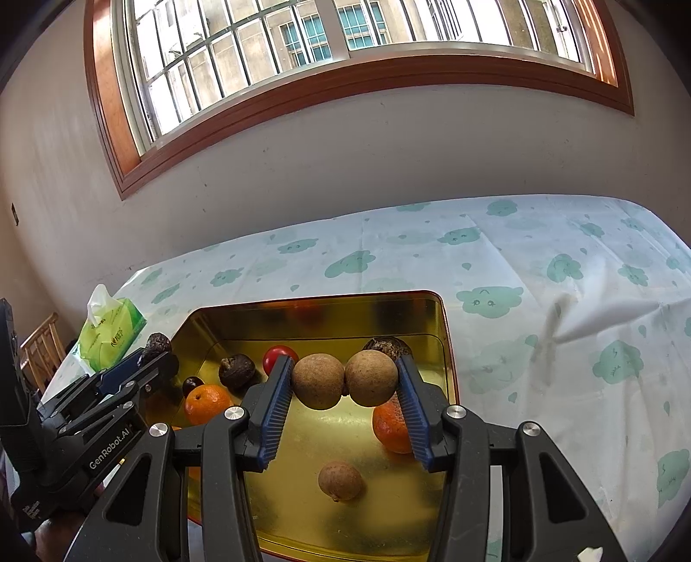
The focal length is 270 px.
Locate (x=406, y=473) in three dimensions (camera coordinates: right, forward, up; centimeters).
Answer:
(3.7, 13.2, -10.8)

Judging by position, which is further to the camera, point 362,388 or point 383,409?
point 383,409

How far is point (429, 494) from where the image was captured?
4.56 inches

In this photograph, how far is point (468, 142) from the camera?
1.420 ft

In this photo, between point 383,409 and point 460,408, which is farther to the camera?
point 383,409

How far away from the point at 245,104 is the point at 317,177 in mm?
237

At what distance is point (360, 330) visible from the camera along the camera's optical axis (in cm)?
22.1

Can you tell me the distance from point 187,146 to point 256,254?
38.7cm

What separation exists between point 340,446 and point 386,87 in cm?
55.3

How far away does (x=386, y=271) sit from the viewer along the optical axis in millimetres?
302

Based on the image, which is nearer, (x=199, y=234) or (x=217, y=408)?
(x=217, y=408)

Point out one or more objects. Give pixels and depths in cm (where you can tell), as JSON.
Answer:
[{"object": "single brown fruit", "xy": [340, 480], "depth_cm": 11.9}, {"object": "wrinkled fruit", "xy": [385, 346]}]

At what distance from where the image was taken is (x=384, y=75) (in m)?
0.373

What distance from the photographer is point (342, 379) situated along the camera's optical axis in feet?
0.353

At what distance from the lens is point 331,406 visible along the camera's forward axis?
105 millimetres

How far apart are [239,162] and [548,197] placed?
0.656 m

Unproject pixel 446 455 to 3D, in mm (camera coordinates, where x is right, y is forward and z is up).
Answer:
(29, 61, -45)

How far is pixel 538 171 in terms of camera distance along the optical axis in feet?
1.400
